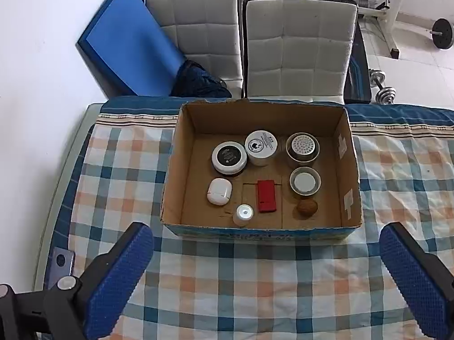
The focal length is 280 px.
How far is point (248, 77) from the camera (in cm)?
104.7
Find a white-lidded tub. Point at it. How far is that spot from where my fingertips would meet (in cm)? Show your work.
Where the fingertips would meet: pixel (263, 215), depth: about 13.1 cm
White-lidded tub: pixel (261, 146), depth: about 58.1 cm
Forward = object depth - fingertip depth = 58.1 - 13.1 = 45.0 cm
Right of the fingertips: about -0.5 cm
Down from the fingertips: about -2.8 cm
Straight-line distance = sqrt(forward^2 + right^2 + down^2) = sqrt(45.0^2 + (-0.5)^2 + (-2.8)^2) = 45.1 cm
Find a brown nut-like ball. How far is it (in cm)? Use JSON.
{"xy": [306, 208], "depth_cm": 52.3}
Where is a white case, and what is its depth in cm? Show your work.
Position in the image: (219, 191)
Opposite edges: (214, 205), (223, 178)
Size in the image = sqrt((223 - 214)^2 + (205 - 178)^2) = 28 px
Actual size: about 5.6 cm
Distance from the camera = focal length * actual size / size in the image = 280 * 5.6 / 28 = 56.0 cm
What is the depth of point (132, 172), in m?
0.581
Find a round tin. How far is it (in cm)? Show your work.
Position in the image: (305, 181)
Opposite edges: (294, 170), (316, 192)
Size in the image = sqrt((316 - 294)^2 + (192 - 170)^2) = 31 px
Actual size: about 6.4 cm
Distance from the camera = focal length * actual size / size in the image = 280 * 6.4 / 31 = 57.8 cm
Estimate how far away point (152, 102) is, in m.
0.691
